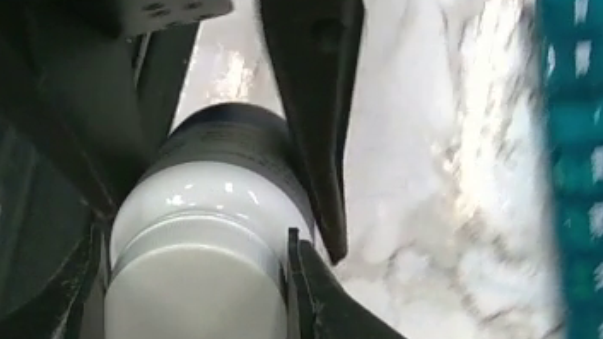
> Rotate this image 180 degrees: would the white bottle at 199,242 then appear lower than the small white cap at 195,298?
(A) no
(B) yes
B
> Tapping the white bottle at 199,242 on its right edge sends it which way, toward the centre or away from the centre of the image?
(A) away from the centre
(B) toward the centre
A
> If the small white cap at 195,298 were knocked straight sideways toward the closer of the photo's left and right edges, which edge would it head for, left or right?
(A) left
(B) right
A
